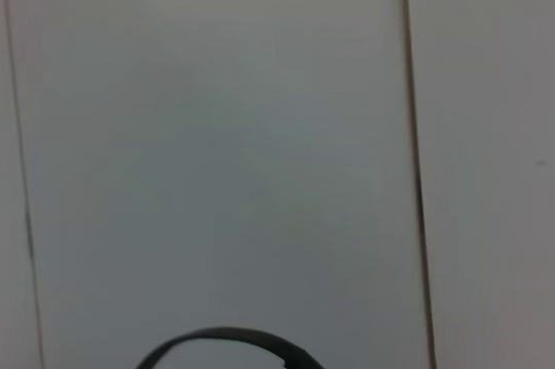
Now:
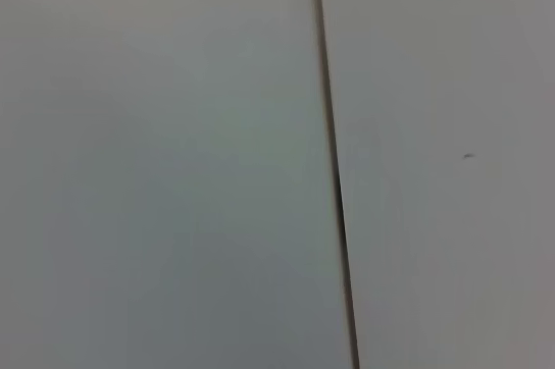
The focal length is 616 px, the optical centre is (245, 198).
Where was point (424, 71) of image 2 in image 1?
[502, 87]
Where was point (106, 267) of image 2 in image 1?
[211, 256]
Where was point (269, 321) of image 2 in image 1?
[354, 309]
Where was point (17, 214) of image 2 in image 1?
[138, 208]
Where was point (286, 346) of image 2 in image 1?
[368, 331]
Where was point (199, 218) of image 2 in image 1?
[293, 215]
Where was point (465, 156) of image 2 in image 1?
[539, 164]
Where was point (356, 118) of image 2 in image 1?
[438, 129]
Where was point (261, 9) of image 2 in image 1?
[354, 32]
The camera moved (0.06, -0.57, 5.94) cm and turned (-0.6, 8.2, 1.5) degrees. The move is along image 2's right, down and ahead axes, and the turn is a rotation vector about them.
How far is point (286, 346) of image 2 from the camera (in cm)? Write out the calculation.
Match in image 1: (368, 331)
Lens distortion: small
Without the rotation = (368, 331) rotated by (0.6, -8.2, -1.5) degrees = (281, 320)
Parallax in y = 320 − 346 = -26 px
Pixels from centre = 320 − 198 = 122 px
Depth = (focal length × move down − pixels from centre × move ahead) / parallax = (616 × (-0.57) − 122 × 5.94) / (-26) = (-351.12 − 724.68) / (-26) = -1075.8 / (-26) = 41.4 cm
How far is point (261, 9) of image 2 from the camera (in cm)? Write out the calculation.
Match in image 1: (354, 32)
Lens distortion: small
Without the rotation = (354, 32) rotated by (0.6, -8.2, -1.5) degrees = (261, 26)
Parallax in y = 26 − 9 = 17 px
Pixels from centre = 26 − 198 = -172 px
Depth = (focal length × move down − pixels from centre × move ahead) / parallax = (616 × (-0.57) − (-172) × 5.94) / 17 = (-351.12 − (-1021.68)) / 17 = 670.56 / 17 = 39.4 cm
